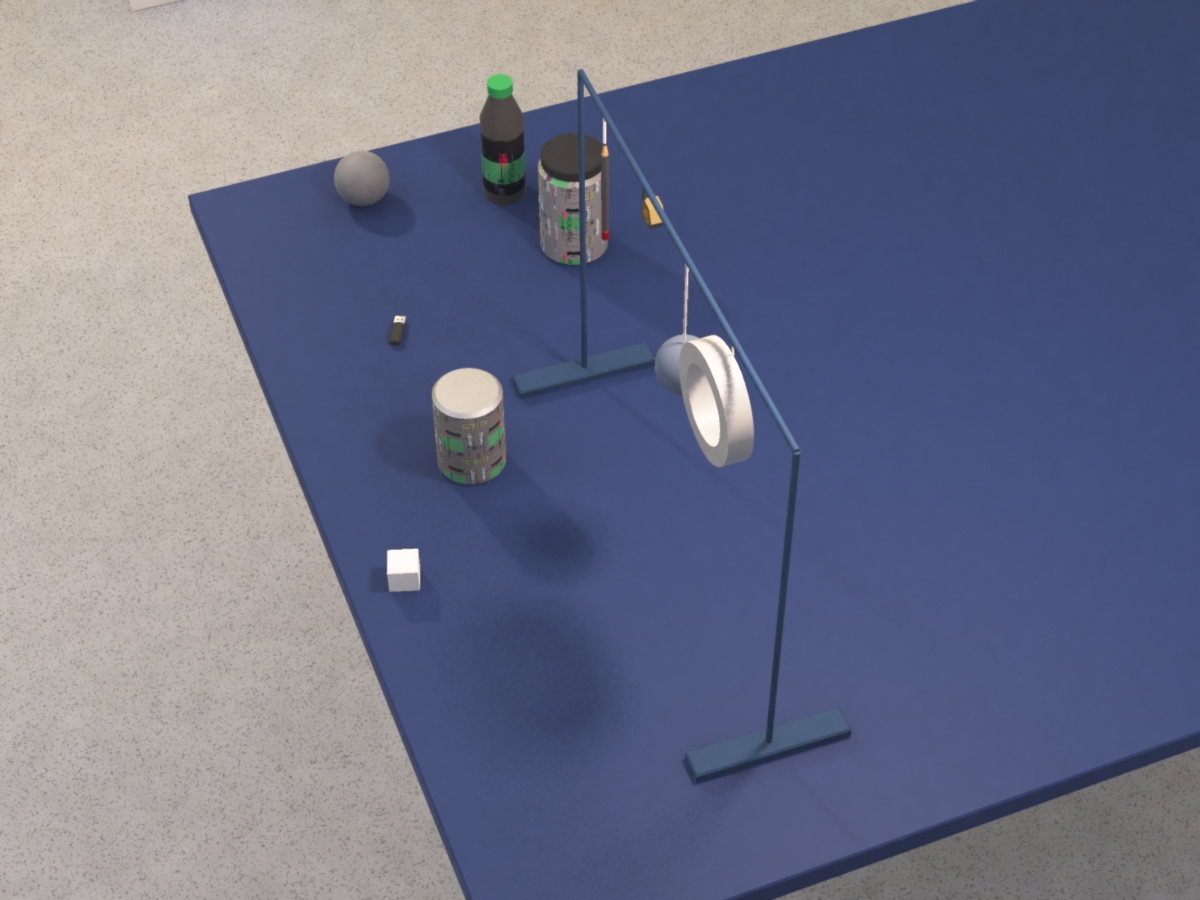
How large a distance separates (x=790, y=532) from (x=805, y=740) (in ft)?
1.02

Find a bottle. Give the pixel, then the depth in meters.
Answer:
(502, 143), 2.472 meters

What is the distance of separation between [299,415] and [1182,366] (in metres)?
0.99

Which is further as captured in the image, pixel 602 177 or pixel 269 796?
pixel 269 796

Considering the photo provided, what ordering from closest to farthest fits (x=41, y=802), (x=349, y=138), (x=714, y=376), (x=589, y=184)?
1. (x=714, y=376)
2. (x=589, y=184)
3. (x=41, y=802)
4. (x=349, y=138)

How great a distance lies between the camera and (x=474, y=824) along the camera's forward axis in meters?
1.94

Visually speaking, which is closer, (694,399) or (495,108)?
(694,399)

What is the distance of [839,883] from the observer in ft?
9.36

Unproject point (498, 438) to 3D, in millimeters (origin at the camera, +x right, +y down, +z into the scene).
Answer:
(-107, -12, 2199)

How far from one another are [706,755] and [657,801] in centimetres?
6.5

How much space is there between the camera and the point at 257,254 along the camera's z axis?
2483mm

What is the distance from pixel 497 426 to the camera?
2185mm

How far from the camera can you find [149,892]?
2.85 m

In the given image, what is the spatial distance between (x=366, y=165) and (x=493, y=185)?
0.15m

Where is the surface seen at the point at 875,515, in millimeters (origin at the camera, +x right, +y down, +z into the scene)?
(291, 69, 2200)

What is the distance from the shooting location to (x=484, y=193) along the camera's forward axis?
2.55 metres

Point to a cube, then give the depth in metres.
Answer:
(403, 570), 2.111 metres

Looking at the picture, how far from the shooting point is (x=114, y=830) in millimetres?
2913

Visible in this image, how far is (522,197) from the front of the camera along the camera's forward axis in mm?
2549
